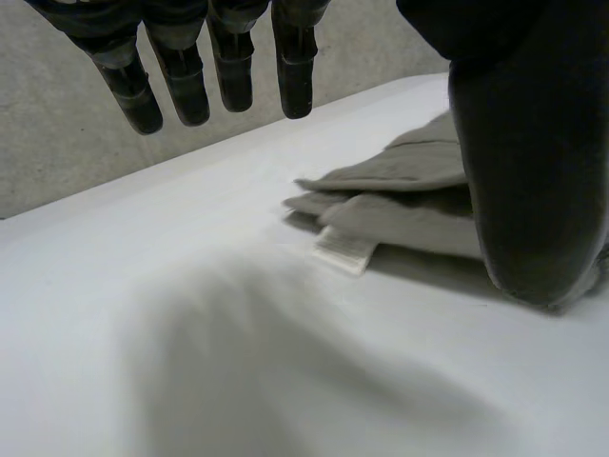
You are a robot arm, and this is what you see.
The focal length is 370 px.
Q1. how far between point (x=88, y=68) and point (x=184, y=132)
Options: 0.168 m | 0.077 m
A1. 0.168 m

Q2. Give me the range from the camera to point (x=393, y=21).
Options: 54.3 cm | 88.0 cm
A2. 88.0 cm

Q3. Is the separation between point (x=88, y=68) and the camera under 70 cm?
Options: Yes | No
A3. Yes

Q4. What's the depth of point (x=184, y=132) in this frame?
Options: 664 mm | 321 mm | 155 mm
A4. 664 mm

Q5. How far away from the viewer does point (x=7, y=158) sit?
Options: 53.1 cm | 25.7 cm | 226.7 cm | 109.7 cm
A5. 53.1 cm

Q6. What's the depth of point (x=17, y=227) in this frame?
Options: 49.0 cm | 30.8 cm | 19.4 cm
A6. 49.0 cm

